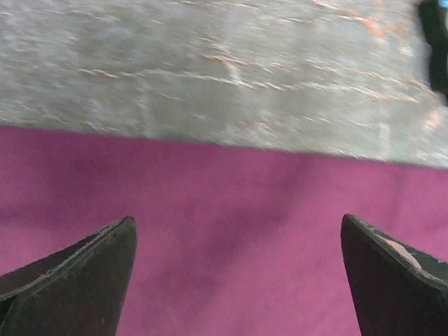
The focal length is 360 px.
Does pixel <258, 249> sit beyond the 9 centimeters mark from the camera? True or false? true
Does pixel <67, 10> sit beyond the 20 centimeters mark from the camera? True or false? false
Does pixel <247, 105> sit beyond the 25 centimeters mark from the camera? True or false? false
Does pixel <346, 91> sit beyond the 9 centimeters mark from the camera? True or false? true
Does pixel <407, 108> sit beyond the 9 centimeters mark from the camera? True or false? true
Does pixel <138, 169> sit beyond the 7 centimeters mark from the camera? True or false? true
